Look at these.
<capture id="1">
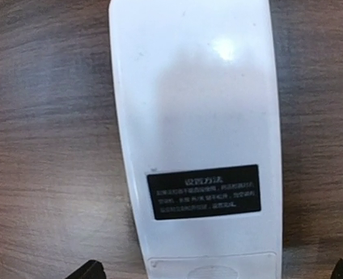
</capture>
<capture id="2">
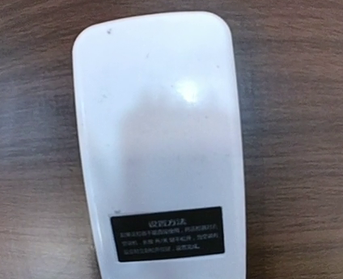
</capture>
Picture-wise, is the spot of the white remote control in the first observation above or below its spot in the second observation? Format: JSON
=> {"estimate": "above"}
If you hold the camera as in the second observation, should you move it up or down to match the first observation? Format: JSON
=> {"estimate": "down"}
